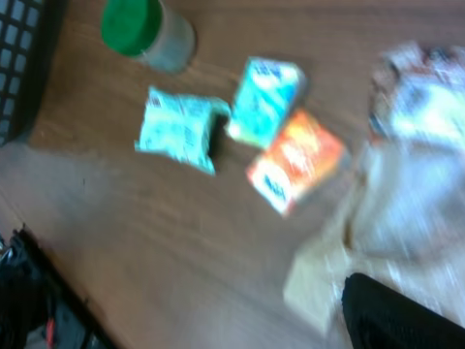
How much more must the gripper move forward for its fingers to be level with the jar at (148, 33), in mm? About 259 mm.
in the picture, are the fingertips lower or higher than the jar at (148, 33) The fingertips are lower in the picture.
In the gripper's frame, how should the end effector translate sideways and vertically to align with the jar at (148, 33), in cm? Go 4.5 cm left and 6.8 cm up.
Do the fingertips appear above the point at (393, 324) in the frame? Yes.
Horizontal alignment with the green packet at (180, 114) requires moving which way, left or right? Left for the green packet at (180, 114).
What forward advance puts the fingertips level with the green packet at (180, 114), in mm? Around 253 mm forward.
